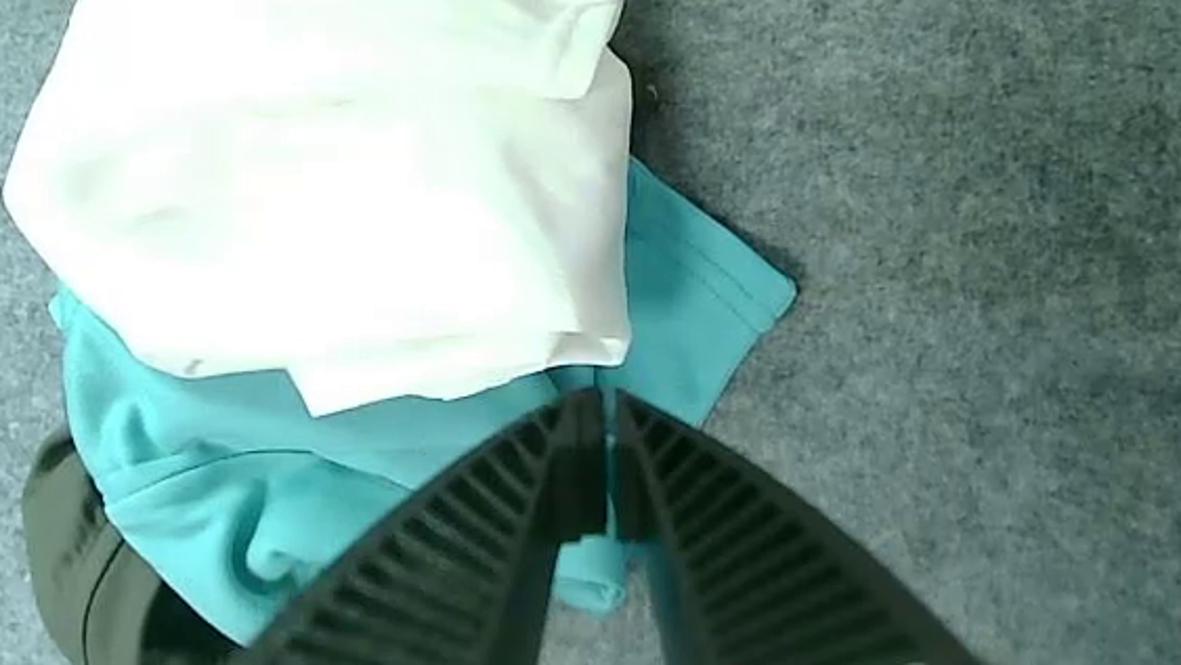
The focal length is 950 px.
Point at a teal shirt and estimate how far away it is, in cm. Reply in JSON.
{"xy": [233, 489], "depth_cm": 24.1}
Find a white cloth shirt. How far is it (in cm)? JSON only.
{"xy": [321, 147], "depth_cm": 22.0}
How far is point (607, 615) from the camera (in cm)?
28.0
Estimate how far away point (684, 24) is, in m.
0.276
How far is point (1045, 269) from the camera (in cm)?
26.9
